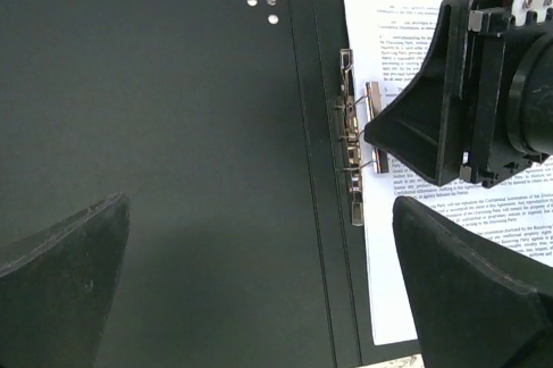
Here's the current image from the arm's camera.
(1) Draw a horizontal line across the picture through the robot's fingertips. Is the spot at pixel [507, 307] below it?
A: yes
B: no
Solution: A
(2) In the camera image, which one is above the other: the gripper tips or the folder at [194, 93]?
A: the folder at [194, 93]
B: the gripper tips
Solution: A
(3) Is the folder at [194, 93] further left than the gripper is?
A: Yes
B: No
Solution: A
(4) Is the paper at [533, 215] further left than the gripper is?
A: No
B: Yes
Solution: A
